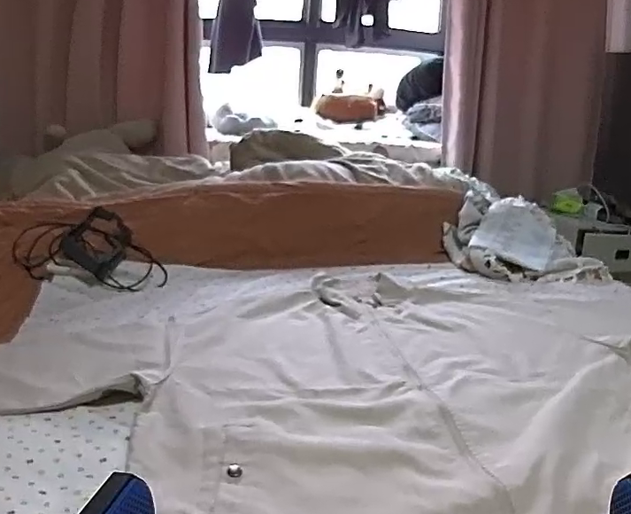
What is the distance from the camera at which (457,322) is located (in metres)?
0.89

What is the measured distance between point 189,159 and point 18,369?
3.585ft

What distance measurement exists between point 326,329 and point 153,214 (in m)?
0.53

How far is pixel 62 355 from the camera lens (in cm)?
74.9

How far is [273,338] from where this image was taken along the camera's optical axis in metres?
0.83

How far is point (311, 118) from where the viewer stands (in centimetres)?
260.7

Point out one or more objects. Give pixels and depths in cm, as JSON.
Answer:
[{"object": "beige jacket", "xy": [375, 401], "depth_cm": 62.4}, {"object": "bed", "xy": [39, 480], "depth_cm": 46.2}]

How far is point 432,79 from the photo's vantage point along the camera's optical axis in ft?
7.74

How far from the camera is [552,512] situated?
421 mm

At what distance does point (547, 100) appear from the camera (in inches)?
81.58

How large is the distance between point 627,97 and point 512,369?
1905 millimetres

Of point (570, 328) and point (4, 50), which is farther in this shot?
point (4, 50)

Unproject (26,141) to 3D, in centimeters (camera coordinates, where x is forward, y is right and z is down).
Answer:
(177.1, -106.6, -44.2)

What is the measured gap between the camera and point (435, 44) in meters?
2.90

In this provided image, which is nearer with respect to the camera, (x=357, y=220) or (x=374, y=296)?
(x=374, y=296)

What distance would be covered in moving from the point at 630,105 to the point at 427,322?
70.58 inches

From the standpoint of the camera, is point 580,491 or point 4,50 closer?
point 580,491

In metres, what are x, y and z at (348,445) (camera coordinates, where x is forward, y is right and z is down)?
(0.530, 0.031, 0.191)
